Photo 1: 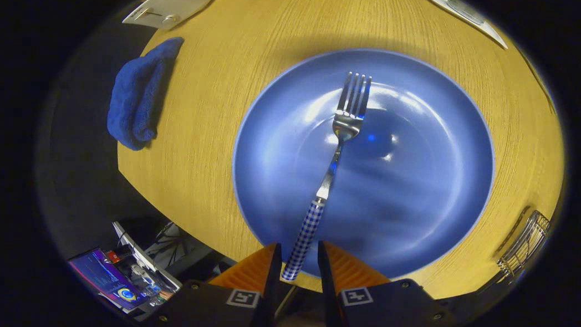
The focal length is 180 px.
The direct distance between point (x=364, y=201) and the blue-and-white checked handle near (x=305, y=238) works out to 6 cm.
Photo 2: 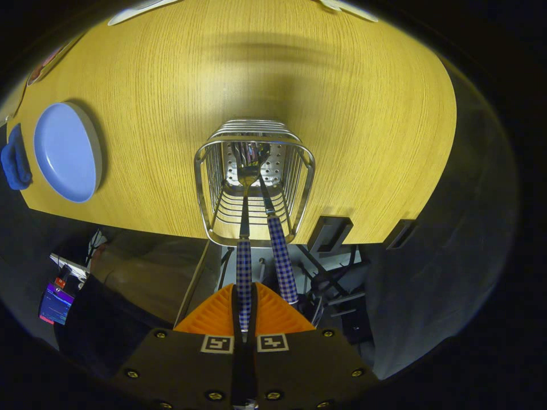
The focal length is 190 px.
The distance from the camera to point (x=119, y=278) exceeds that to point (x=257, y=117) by 8 cm.
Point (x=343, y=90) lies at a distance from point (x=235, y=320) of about 25 cm.
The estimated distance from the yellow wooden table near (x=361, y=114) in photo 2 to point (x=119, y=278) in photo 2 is 52 cm.
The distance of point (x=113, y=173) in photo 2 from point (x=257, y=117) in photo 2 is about 23 cm.
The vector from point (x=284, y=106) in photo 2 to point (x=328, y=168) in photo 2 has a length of 10 cm.
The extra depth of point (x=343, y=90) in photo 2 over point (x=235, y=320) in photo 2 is 8 cm.
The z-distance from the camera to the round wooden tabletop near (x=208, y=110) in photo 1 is 18 cm.
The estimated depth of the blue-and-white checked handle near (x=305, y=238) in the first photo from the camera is 13 cm.
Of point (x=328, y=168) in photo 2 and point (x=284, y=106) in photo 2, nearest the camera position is point (x=284, y=106) in photo 2.
